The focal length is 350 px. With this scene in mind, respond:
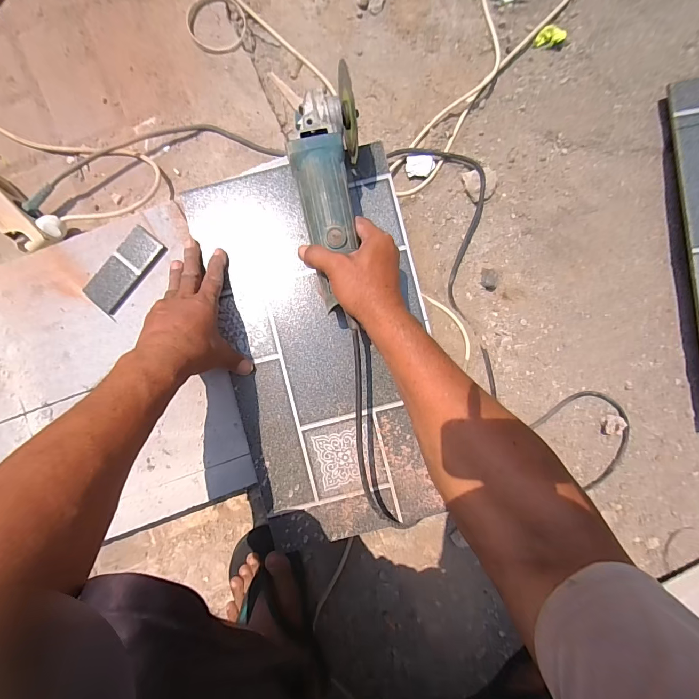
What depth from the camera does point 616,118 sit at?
0.550 m

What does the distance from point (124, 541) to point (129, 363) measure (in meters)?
0.399

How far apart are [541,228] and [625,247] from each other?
0.423ft

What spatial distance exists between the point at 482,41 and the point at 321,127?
0.420 metres

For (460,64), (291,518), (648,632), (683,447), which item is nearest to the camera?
(648,632)

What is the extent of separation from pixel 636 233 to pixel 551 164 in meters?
0.171

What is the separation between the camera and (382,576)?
550 mm

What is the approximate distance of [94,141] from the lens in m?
0.575

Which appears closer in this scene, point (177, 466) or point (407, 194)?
point (177, 466)

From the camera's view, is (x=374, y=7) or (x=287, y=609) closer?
(x=287, y=609)

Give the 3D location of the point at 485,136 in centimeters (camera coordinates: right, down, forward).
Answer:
(22.6, -35.5, 58.7)

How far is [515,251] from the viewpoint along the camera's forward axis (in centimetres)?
57.4

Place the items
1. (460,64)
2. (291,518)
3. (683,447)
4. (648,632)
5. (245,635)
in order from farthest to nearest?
1. (460,64)
2. (683,447)
3. (291,518)
4. (245,635)
5. (648,632)

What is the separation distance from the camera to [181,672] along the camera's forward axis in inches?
8.86

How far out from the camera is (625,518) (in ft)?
1.834

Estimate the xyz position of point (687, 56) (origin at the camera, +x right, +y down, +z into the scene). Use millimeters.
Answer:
(509, -441, 530)

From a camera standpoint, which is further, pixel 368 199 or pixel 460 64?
pixel 460 64

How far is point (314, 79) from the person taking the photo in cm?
58.6

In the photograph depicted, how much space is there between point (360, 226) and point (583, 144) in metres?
0.438

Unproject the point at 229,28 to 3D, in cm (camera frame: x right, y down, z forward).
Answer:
(-19.5, -52.0, 57.1)

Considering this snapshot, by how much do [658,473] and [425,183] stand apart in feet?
1.921

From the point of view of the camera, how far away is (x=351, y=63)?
1.942ft

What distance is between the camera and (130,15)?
575mm
